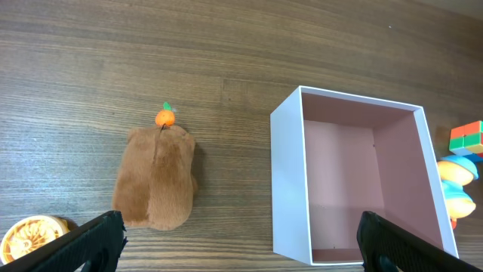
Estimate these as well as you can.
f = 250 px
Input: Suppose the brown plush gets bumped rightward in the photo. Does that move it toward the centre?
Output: Yes.
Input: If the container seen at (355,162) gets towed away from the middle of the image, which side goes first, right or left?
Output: Right.
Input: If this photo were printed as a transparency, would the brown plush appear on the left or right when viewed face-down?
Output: Right.
